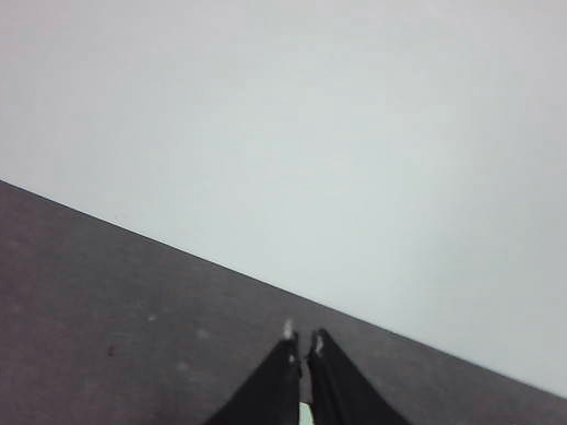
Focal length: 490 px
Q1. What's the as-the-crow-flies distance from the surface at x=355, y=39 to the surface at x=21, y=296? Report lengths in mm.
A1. I get 518 mm.

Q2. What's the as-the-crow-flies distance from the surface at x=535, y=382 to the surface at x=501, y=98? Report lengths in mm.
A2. I get 556 mm.

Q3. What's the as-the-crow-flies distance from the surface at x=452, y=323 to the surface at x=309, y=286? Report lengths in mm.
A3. I get 274 mm.

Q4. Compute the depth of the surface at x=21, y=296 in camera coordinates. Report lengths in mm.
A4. 538 mm or so.

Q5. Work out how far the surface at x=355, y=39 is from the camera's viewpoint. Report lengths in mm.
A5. Around 685 mm.

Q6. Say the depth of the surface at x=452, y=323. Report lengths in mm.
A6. Approximately 874 mm.

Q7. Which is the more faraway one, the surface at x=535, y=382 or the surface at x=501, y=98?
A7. I'd go with the surface at x=535, y=382.

